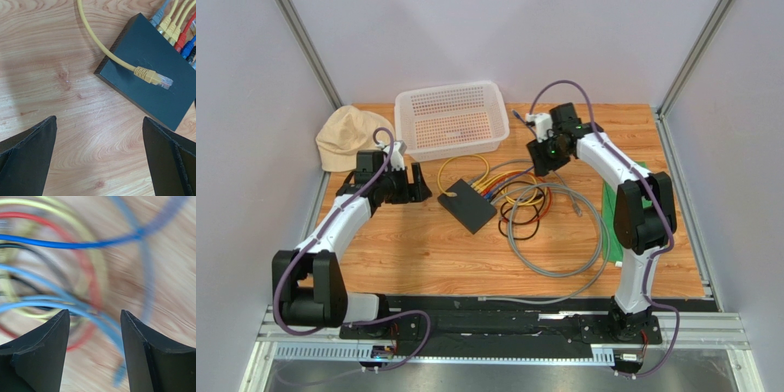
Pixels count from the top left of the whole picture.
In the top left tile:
[request] Forward gap along the gripper's pointing direction between gripper tips and the loose yellow plug @ (153, 77)?
(A) 7 cm
(B) 4 cm
[reply] A
[request] Hey, is the hand aimed at the loose yellow plug @ (153, 77) to within about 3 cm?
(A) No
(B) Yes
[reply] A
